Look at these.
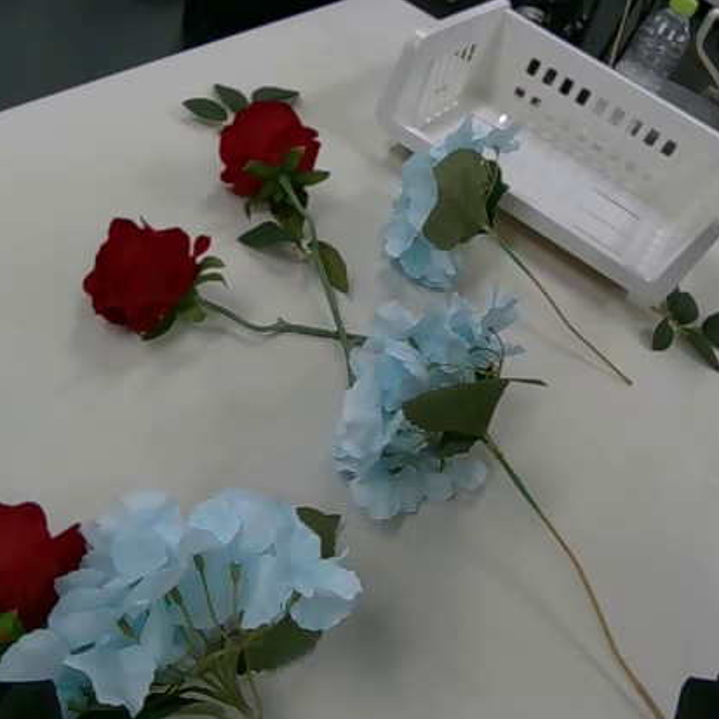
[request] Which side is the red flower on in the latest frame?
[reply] left
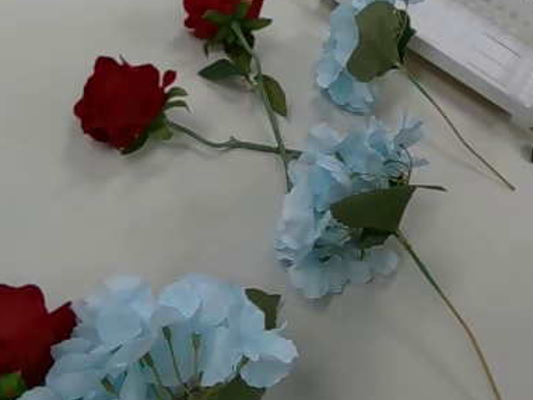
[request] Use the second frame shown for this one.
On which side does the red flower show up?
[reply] left
